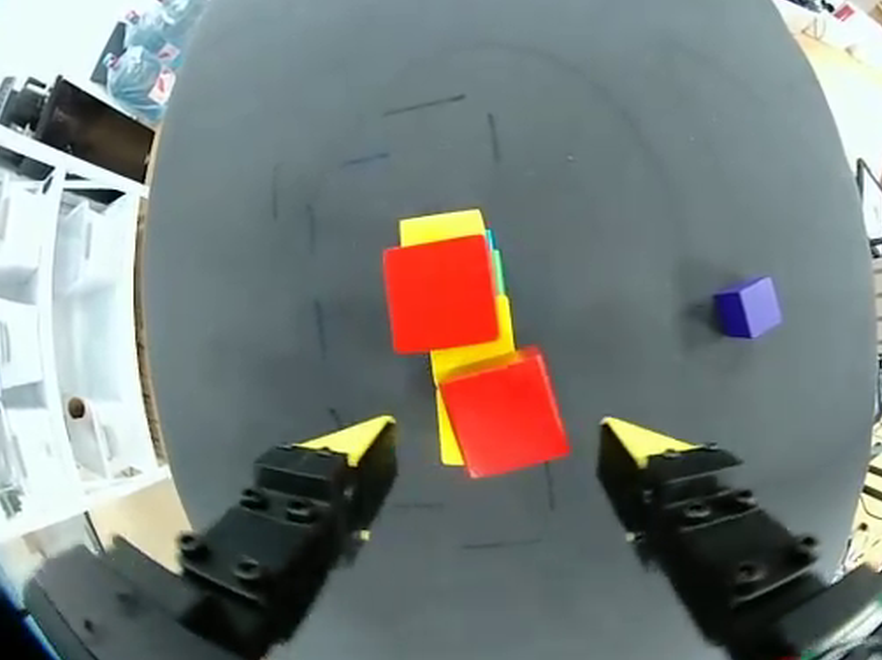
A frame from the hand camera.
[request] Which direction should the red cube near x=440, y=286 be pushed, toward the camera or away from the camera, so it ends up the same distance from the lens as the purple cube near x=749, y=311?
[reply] Away from the camera.
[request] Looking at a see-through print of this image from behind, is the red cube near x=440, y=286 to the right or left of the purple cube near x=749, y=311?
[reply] Right.
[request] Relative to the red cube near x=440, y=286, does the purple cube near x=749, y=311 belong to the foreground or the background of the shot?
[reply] The background.
